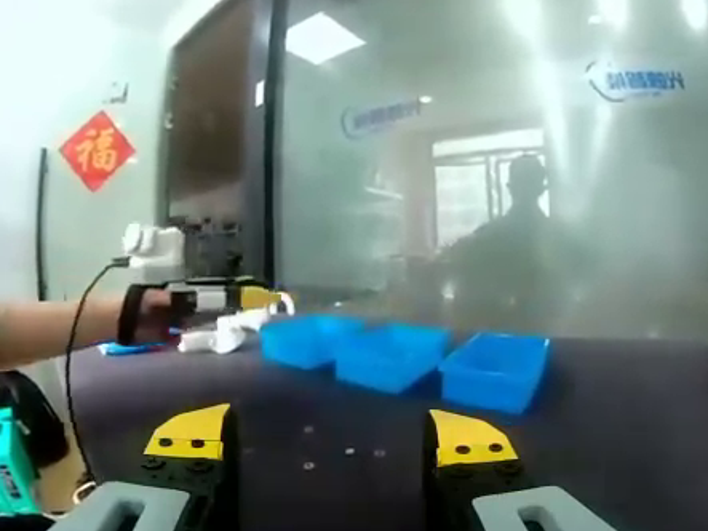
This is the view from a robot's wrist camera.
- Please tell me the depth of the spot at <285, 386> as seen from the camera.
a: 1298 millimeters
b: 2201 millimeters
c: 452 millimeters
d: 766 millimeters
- c: 452 millimeters
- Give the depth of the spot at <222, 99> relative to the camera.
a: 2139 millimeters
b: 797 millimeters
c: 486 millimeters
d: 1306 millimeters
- d: 1306 millimeters
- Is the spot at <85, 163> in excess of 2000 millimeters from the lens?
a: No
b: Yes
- a: No
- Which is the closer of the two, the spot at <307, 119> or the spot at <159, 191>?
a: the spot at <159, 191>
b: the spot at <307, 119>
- b: the spot at <307, 119>
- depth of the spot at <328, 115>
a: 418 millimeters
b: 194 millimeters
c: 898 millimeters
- c: 898 millimeters
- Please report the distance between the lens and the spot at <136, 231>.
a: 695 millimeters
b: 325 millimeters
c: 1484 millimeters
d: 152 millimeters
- b: 325 millimeters
